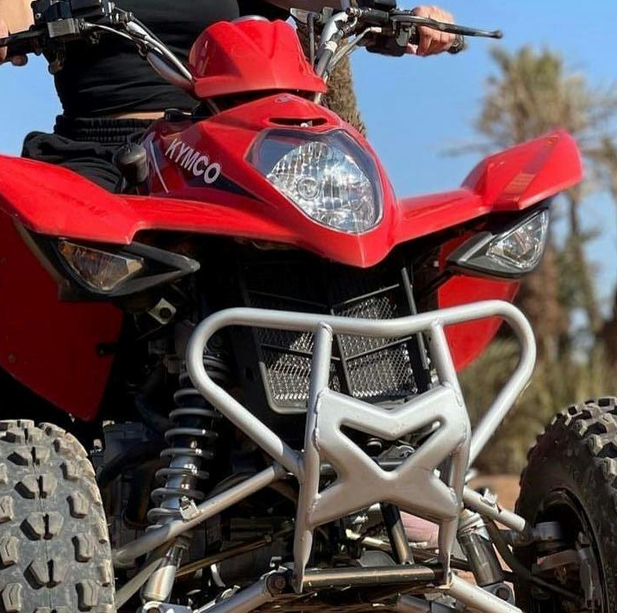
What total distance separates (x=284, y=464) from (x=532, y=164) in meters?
1.09

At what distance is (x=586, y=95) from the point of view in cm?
2186

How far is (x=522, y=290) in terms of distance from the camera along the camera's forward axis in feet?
64.9

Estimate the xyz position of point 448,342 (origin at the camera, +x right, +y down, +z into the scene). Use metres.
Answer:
(0.38, 0.10, 4.86)

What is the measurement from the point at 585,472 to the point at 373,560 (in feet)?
1.86

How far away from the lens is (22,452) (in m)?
4.06

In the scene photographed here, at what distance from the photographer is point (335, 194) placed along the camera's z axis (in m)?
4.14

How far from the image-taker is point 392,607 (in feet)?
14.3

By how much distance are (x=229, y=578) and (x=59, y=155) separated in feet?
4.06

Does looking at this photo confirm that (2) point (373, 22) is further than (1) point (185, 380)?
Yes

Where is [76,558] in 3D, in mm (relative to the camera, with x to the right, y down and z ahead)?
(-506, 549, 3905)

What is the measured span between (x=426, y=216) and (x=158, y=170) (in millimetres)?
708

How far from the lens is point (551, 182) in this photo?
14.6 feet

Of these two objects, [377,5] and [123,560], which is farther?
[377,5]

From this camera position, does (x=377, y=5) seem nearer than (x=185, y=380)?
No

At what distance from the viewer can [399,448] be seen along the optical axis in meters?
4.10

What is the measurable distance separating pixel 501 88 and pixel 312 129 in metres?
18.6

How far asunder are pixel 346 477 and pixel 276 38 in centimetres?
123

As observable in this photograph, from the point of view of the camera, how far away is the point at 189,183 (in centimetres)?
433

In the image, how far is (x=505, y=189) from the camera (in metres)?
4.39

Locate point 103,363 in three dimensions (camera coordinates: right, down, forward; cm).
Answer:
(-53, 15, 465)
